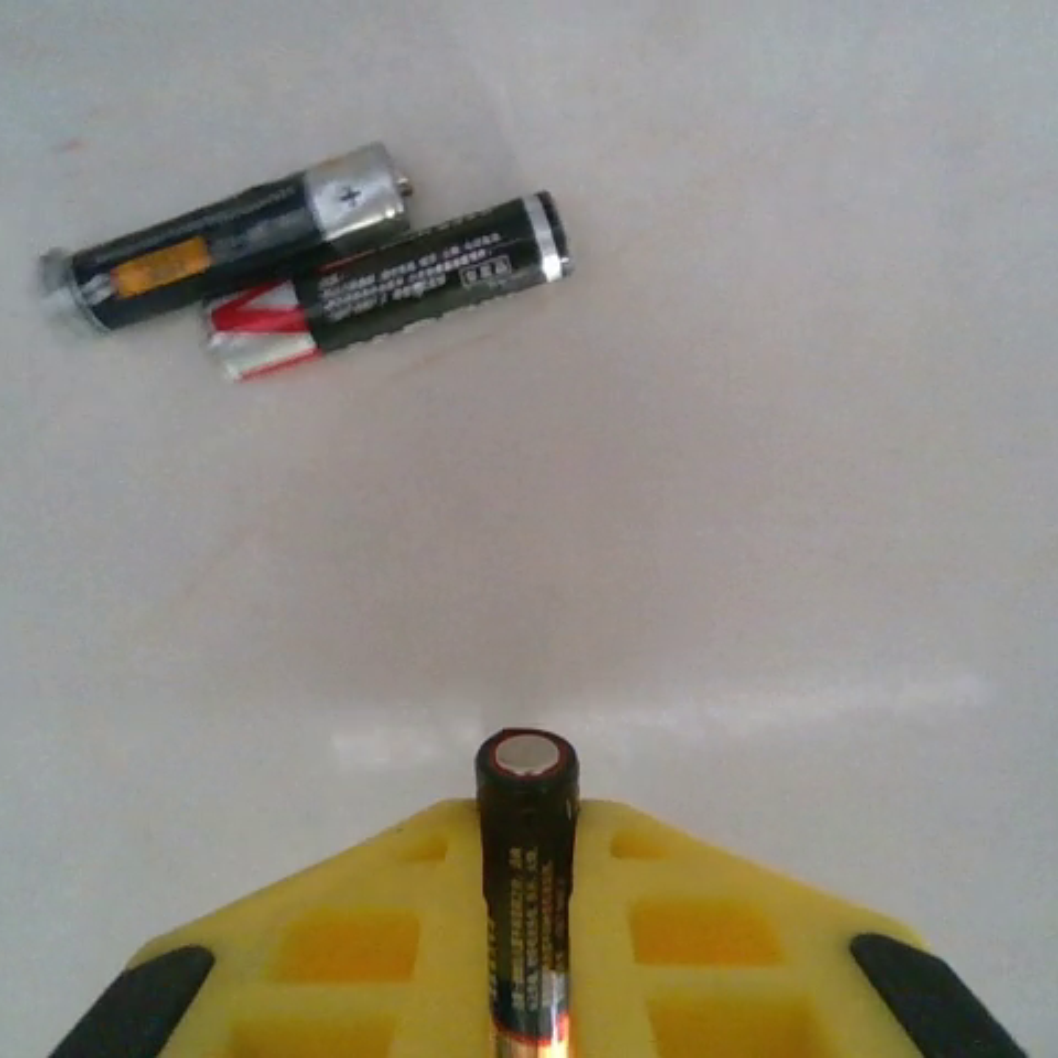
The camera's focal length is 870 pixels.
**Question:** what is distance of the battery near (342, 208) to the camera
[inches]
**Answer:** 3.7 in

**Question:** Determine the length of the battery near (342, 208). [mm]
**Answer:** 43 mm

